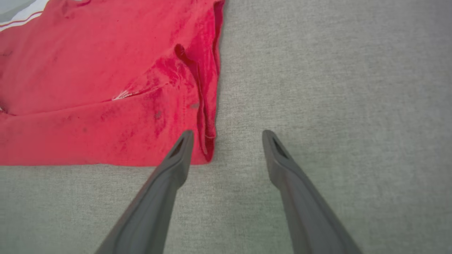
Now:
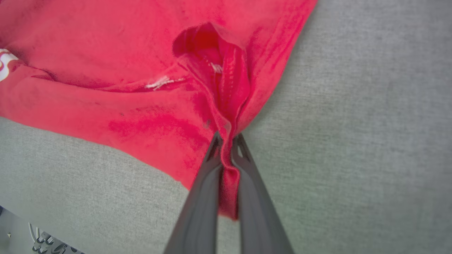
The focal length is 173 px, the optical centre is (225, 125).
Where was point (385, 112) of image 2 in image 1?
[284, 99]
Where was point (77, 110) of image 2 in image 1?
[49, 145]
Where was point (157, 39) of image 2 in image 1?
[115, 78]
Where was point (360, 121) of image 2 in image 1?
[268, 109]
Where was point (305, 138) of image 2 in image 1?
[232, 130]
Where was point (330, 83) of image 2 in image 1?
[242, 87]
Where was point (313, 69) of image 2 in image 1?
[229, 80]
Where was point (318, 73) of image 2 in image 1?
[233, 82]
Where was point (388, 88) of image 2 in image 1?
[283, 83]
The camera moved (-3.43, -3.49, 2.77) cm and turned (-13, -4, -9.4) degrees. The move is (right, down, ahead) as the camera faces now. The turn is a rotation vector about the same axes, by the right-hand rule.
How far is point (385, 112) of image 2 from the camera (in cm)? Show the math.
In image 1: (284, 99)
Lens distortion: too large to triangulate
Estimated depth ~ 10.2 cm
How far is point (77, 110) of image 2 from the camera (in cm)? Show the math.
In image 1: (49, 145)
Lens distortion: too large to triangulate
Estimated depth ~ 15.1 cm
